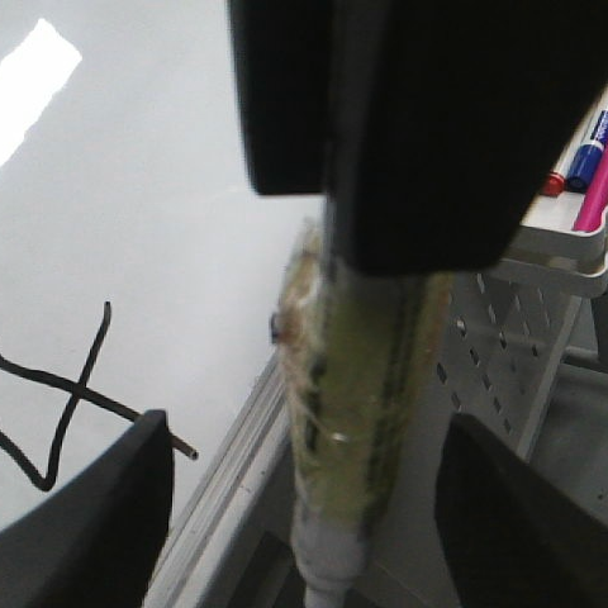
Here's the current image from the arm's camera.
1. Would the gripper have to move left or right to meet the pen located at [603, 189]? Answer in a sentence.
To center on the pen located at [603, 189], the arm must translate right.
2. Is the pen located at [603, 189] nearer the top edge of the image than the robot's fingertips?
Yes.
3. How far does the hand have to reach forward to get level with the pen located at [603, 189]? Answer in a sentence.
Depth-wise, along the approach, the pen located at [603, 189] lies in front of the fingers by 30.7cm.
